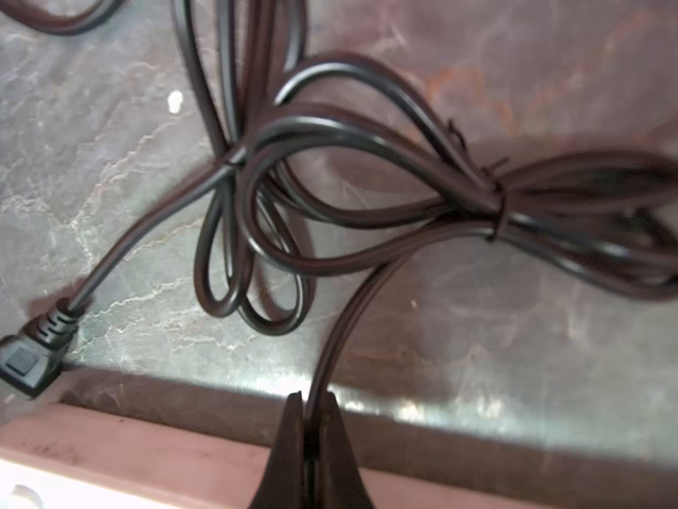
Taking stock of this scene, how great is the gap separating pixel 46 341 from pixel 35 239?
0.045 m

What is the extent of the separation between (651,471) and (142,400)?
0.609ft

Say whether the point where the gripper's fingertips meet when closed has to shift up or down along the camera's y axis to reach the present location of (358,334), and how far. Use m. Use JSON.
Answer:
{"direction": "up", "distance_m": 0.022}

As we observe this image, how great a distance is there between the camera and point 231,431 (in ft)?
0.384

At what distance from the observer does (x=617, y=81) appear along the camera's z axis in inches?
3.38

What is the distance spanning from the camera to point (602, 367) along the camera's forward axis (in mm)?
96

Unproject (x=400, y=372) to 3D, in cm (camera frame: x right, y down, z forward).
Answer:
(2.1, 3.9, 10.5)

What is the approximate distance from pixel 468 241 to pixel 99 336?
0.157m

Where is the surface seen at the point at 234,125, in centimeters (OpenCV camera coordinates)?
(-3.5, -4.0, 9.2)

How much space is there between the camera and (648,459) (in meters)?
0.098

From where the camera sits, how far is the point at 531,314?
97 millimetres

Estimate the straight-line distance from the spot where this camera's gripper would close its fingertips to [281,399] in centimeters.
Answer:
2.3

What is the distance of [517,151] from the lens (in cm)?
9.1

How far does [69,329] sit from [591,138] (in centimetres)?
19.8

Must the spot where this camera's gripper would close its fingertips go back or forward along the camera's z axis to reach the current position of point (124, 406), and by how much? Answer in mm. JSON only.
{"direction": "forward", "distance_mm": 27}

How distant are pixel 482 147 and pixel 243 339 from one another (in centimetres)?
10.5

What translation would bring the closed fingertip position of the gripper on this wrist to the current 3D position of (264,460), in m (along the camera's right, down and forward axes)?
(-0.019, 0.021, 0.007)

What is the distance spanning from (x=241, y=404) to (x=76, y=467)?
0.058m

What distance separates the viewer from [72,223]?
11.5 centimetres

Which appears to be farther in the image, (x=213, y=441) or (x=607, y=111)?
(x=213, y=441)

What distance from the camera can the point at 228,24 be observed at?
0.088m

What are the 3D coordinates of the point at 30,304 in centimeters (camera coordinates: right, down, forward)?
(-14.8, 2.3, 12.4)

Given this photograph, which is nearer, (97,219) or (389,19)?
(389,19)

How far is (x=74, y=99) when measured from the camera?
0.351 feet
